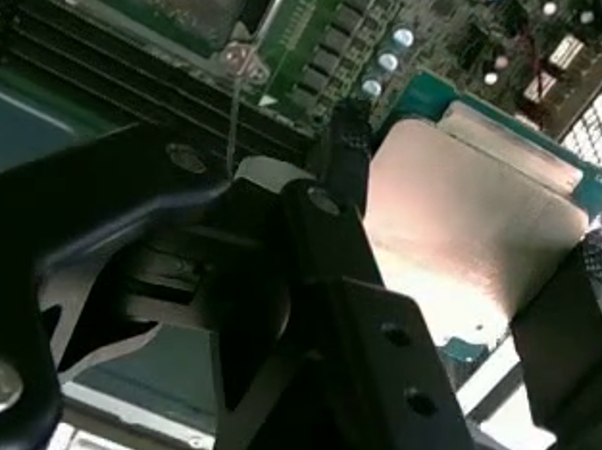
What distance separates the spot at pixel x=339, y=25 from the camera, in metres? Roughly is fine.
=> 0.32 m
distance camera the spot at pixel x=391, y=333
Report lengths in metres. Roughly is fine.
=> 0.09 m
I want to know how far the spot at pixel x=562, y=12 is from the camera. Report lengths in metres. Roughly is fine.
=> 0.31 m
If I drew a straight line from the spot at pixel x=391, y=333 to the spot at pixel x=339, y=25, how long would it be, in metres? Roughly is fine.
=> 0.26 m
